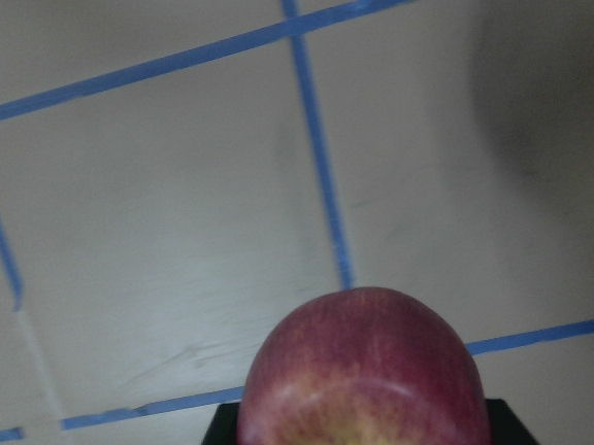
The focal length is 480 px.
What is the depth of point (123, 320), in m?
0.355
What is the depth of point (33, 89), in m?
0.320
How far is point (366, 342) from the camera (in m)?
0.128
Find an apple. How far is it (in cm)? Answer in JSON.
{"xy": [364, 399], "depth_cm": 12.1}
